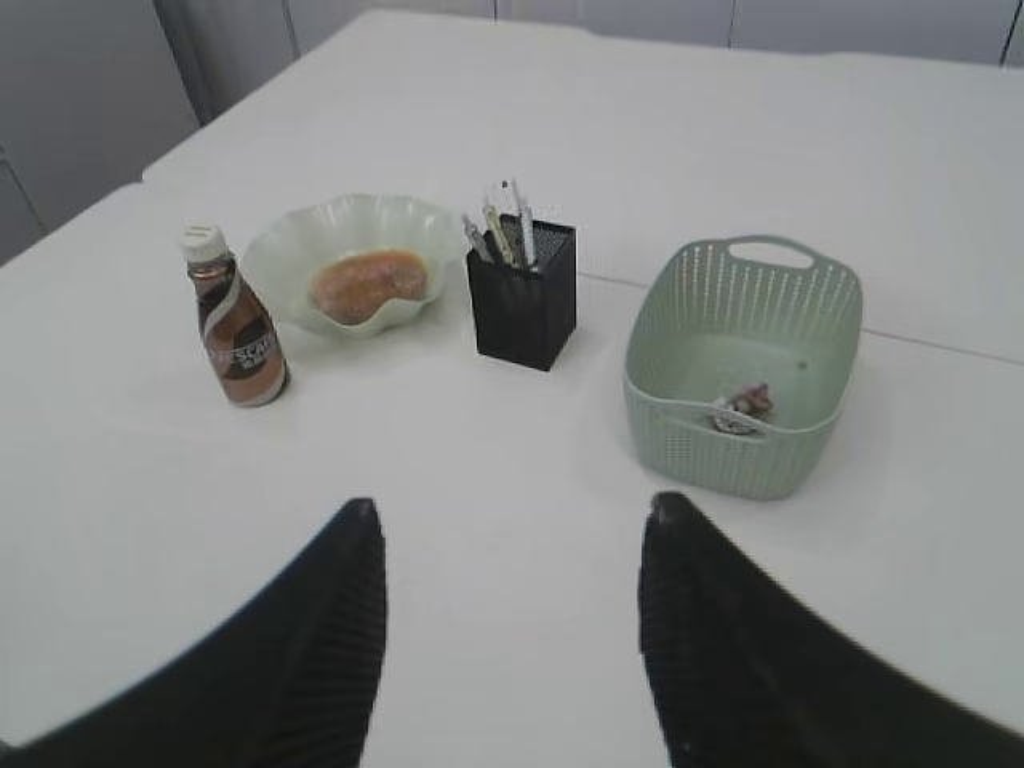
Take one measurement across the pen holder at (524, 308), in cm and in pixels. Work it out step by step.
Real size ≈ 9.3 cm
Edge pixels: (472, 296), (575, 296)
Size in the image = 575 - 472 = 103 px
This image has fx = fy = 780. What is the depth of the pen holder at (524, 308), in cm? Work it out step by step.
Depth = focal length · real size / size in the image = 780 · 9.3 / 103 = 70.4 cm
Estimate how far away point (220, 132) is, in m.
1.121
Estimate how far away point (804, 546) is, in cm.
54.7
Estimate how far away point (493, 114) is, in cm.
109.3
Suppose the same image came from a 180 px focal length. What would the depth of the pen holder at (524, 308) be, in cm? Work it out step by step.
Depth = focal length · real size / size in the image = 180 · 9.3 / 103 = 16.3 cm
